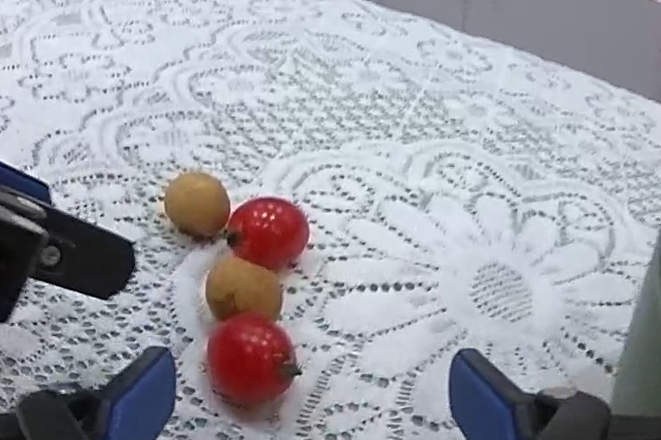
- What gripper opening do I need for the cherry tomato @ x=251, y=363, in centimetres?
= 2.8
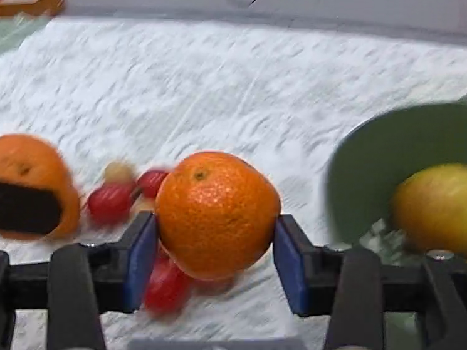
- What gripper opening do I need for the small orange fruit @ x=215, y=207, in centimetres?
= 3.9
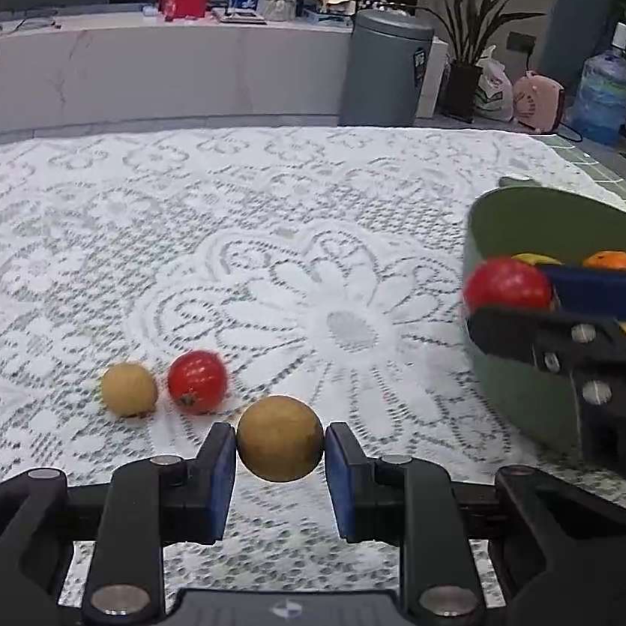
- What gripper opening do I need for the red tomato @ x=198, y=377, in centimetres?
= 2.9
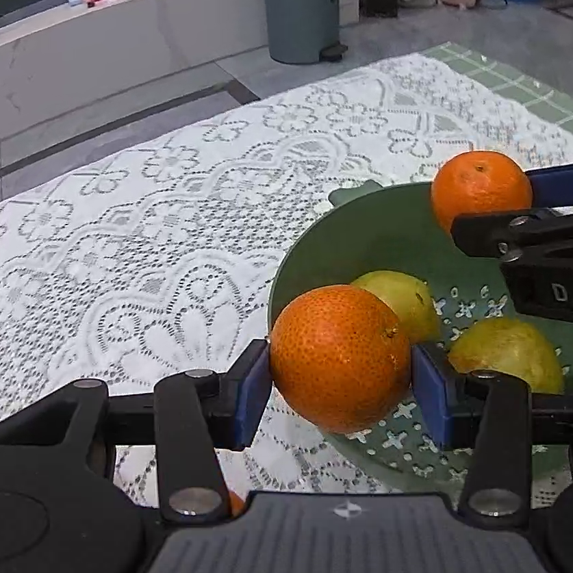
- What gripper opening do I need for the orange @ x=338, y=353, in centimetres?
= 3.9
